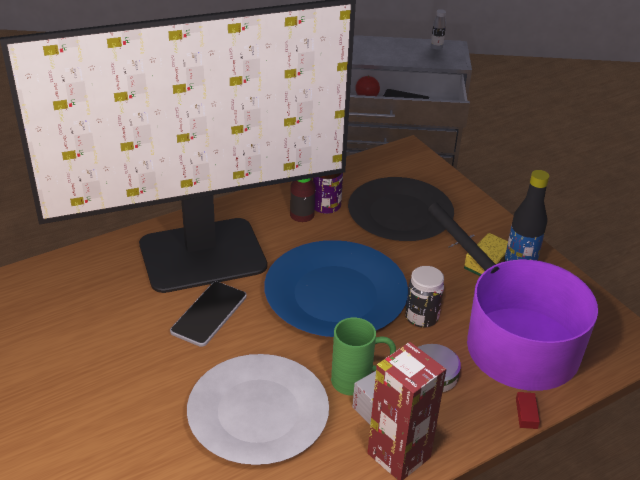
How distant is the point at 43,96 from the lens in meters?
1.389

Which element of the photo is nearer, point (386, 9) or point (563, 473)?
point (563, 473)

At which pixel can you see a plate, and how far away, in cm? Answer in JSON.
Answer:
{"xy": [335, 286], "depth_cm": 163.8}

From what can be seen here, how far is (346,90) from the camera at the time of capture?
157.0 centimetres

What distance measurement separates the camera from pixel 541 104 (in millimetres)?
3819

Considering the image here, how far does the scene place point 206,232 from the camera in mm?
1675

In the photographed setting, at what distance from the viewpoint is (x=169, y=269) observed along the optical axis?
165.1 cm

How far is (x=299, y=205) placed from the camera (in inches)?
69.44

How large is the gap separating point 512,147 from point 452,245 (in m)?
1.914

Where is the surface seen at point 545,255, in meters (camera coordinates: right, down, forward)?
(0.439, 0.030, 1.734)

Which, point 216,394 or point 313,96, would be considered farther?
point 313,96

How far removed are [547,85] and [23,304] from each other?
293.3 cm

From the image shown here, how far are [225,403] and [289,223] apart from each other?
480mm

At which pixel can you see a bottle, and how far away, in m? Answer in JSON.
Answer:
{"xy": [302, 200], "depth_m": 1.755}

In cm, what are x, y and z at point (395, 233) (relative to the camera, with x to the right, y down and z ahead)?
(14.9, -1.3, 175.5)

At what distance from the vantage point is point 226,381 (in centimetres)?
144.5

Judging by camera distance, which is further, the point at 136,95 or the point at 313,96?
the point at 313,96

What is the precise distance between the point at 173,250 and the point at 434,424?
0.646 m

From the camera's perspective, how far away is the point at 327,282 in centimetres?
164.6
